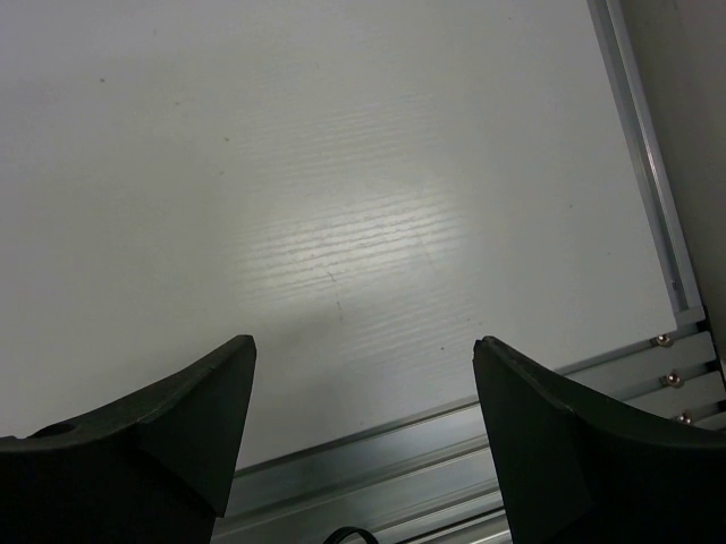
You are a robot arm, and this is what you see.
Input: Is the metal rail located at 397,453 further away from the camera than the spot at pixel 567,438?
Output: Yes.
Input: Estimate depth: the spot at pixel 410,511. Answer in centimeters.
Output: About 27.1cm from the camera.
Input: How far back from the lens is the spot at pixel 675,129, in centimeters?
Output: 32.6cm, roughly.
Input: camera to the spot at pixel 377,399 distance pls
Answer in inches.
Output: Roughly 10.5in from the viewpoint.
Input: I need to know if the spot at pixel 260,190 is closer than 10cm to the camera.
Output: No.
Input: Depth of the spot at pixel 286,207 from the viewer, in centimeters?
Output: About 26.3cm from the camera.
